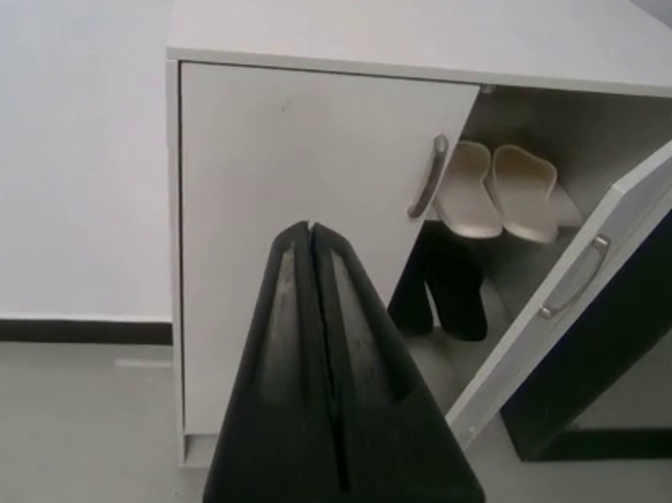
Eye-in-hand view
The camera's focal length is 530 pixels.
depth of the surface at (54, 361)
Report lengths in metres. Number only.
0.949

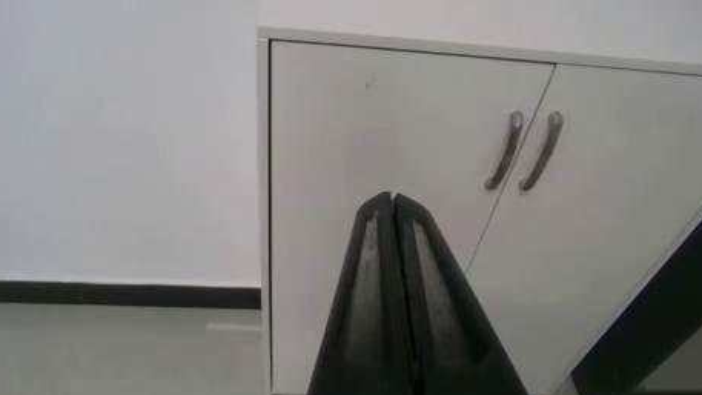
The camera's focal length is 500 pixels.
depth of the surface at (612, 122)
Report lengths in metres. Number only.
0.471

